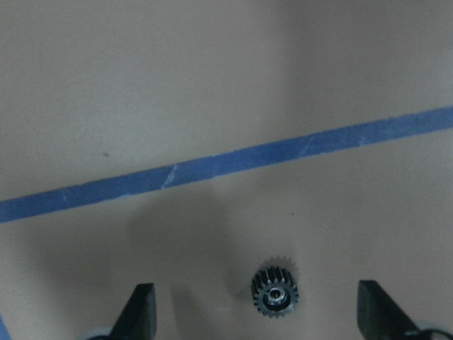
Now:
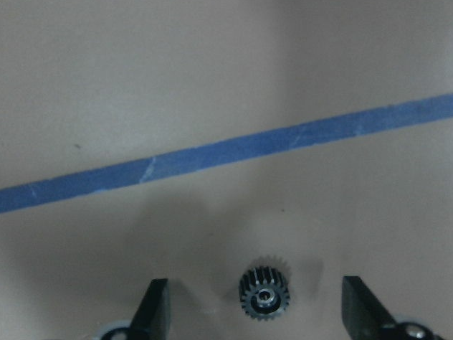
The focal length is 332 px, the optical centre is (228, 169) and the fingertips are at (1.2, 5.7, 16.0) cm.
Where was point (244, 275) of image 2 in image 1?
[256, 274]
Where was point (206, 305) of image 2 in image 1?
[220, 304]
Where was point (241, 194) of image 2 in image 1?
[254, 199]
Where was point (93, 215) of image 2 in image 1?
[118, 218]
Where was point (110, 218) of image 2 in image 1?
[133, 221]
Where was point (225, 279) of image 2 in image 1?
[238, 278]
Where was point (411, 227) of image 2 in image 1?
[412, 230]
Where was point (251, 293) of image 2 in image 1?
[263, 292]
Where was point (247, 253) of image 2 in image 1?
[259, 254]
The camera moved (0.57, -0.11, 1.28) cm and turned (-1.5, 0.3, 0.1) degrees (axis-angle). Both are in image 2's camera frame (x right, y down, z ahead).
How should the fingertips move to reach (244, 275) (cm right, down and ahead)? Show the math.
Same point in image 1: (256, 274)
Lens distortion: small
Without the rotation = (256, 274) rotated by (1.5, -0.3, -0.1) degrees = (254, 264)
Shift in y = 264 - 275 = -11 px
Pixels from centre = 264 - 169 = 95 px
Depth = (focal length * move down - pixels from centre * move ahead) / shift = (332 * (-0.11) - 95 * 1.28) / (-11) = (-36.52 - 121.6) / (-11) = -158.12 / (-11) = 14.4 cm
Right of the camera = (x - centre x) * depth / focal length = (244 - 228) * 14.4 / 332 = 0.7 cm
Down from the camera = (y - centre y) * depth / focal length = (275 - 169) * 14.4 / 332 = 4.6 cm
From the fingertips = (right, down, depth) - fingertips = (0.7, 4.6, 14.4) - (1.2, 5.7, 16.0) = (-0.5, -1.1, -1.6) cm
If I closed now, would that point be between the fingertips? maybe
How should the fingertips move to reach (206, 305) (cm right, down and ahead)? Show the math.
Same point in image 1: (220, 304)
Lens distortion: small, but there's too little parallax to triangulate reliably
Depth by eye ≈ 15.6 cm
Right of the camera = (x - centre x) * depth / focal length = (206 - 228) * 15.6 / 332 = -1.0 cm
Down from the camera = (y - centre y) * depth / focal length = (305 - 169) * 15.6 / 332 = 6.4 cm
From the fingertips = (right, down, depth) - fingertips = (-1.0, 6.4, 15.6) - (1.2, 5.7, 16.0) = (-2.2, 0.7, -0.4) cm
If I closed now, would that point be between the fingertips? maybe
